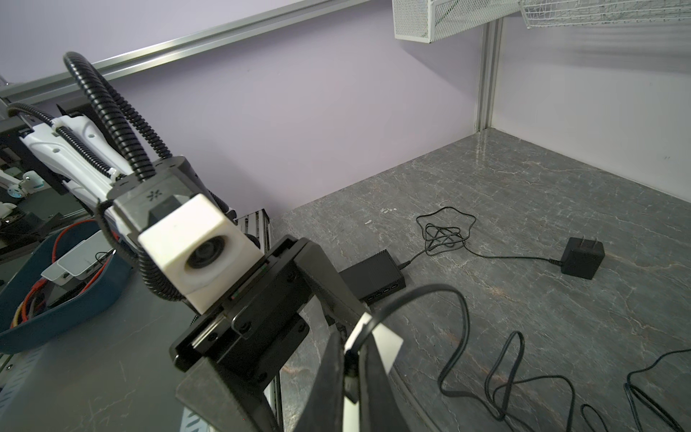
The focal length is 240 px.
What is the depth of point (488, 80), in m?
0.69
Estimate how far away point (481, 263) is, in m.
0.41
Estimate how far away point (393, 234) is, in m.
0.51
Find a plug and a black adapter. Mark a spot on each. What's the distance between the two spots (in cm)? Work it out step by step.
Plug: pixel (584, 252), depth ≈ 32.9 cm
Black adapter: pixel (373, 278), depth ≈ 40.8 cm
Offset across the image ≈ 28.4 cm
Depth offset = 40.8 − 32.9 = 7.9 cm
Total distance = √(offset across the image² + depth offset²) = √(28.4² + 7.9²) = 29.5 cm
